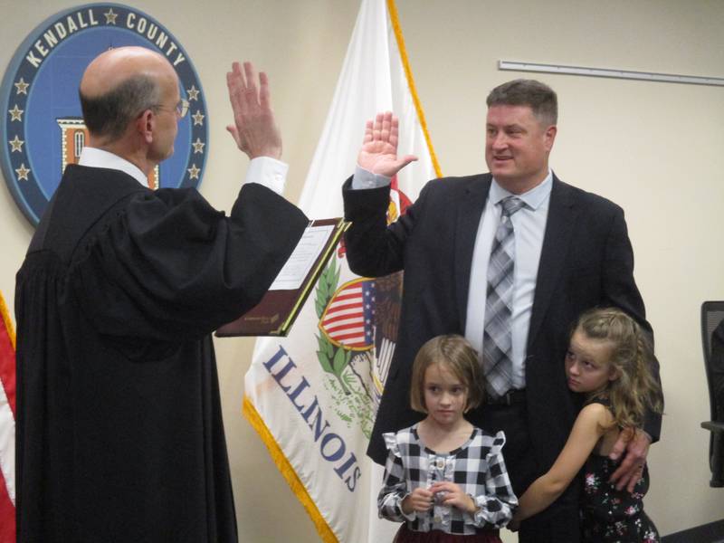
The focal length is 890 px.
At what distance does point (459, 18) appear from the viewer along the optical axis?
12.5 feet

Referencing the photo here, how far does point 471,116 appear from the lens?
12.7 feet

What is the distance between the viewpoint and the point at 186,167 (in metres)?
3.12

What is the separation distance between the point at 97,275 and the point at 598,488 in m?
1.45

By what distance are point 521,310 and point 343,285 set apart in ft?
3.08

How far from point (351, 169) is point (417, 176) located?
0.25 m

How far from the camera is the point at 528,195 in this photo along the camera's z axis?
2.47 metres

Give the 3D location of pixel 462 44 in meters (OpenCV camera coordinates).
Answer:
(0.43, -0.97, 3.81)

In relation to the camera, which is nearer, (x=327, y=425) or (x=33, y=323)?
(x=33, y=323)

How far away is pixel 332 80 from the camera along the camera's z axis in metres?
3.51

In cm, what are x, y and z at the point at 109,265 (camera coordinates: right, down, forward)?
(-47, -1, 167)

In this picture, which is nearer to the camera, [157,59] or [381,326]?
[157,59]

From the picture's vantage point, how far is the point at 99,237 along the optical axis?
1698mm

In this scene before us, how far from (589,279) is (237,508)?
1.72 metres

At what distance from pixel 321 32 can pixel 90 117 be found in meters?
1.83

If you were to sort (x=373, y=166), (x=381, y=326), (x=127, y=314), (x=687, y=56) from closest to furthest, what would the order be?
(x=127, y=314) < (x=373, y=166) < (x=381, y=326) < (x=687, y=56)

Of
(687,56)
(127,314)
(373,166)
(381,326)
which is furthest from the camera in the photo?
(687,56)

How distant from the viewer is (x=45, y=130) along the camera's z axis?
281cm

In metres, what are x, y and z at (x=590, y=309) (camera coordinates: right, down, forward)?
(0.62, 0.10, 2.41)

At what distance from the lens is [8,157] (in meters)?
2.74

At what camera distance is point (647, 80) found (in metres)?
4.30

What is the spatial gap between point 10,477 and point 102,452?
108 centimetres

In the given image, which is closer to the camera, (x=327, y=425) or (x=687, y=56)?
(x=327, y=425)
